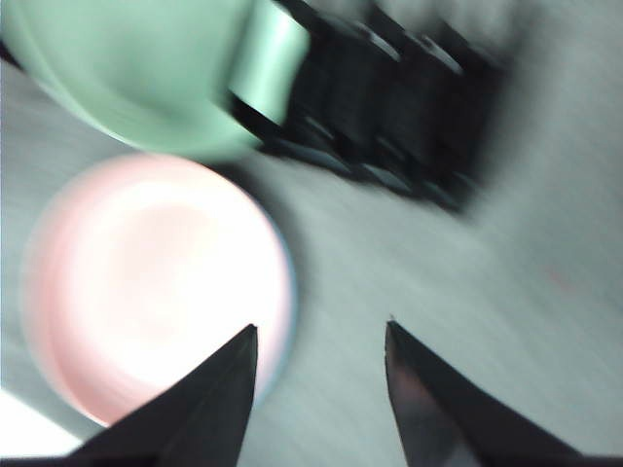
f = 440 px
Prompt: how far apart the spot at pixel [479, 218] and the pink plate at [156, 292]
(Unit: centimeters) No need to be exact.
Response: Best guess: 26 cm.

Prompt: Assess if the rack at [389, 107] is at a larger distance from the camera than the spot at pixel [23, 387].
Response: No.

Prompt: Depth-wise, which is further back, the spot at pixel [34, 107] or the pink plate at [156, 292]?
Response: It would be the spot at pixel [34, 107].

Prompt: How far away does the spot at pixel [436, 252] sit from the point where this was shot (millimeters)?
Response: 315 mm.

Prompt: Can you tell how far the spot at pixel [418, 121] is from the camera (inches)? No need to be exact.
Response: Depth: 12 in.

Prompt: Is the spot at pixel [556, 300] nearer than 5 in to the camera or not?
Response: No.

